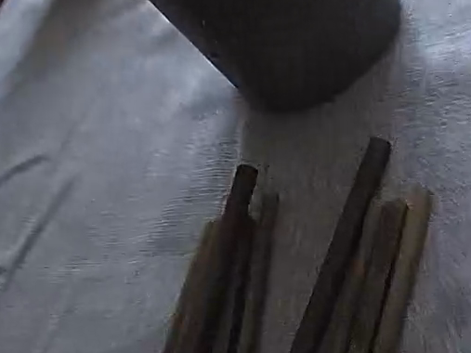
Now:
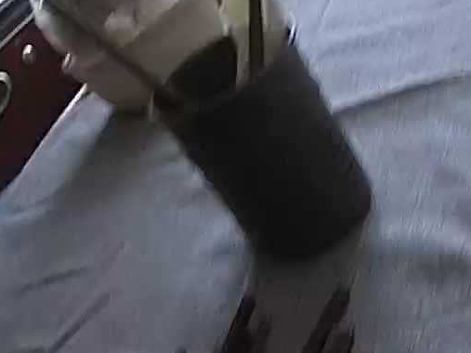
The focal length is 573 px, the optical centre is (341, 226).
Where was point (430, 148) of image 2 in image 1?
out of view
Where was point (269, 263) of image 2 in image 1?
[267, 116]
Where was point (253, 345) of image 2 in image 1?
[257, 233]
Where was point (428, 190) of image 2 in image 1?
out of view
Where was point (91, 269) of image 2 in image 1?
[50, 155]
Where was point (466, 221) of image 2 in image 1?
out of view
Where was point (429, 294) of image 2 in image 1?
out of view
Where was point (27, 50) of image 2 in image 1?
out of view
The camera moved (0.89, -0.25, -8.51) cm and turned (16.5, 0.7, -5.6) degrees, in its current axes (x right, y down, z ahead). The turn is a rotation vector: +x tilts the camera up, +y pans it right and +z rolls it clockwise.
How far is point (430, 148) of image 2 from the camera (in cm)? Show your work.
Same point in image 1: out of view, so can't triangulate
Estimated depth ≈ 31.4 cm
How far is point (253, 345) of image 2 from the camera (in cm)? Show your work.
Same point in image 1: (257, 233)
Lens distortion: small
Corrected for the turn = (257, 233) rotated by (-16.5, -0.7, 5.6) degrees = (237, 394)
Shift in y = 394 − 345 = 49 px
Pixels from centre = 394 − 226 = 168 px
Depth = (focal length × move down − pixels from centre × move ahead) / shift = (573 × (-0.25) − 168 × (-8.51)) / 49 = (-143.25 − (-1429.68)) / 49 = 1286.43 / 49 = 26.3 cm
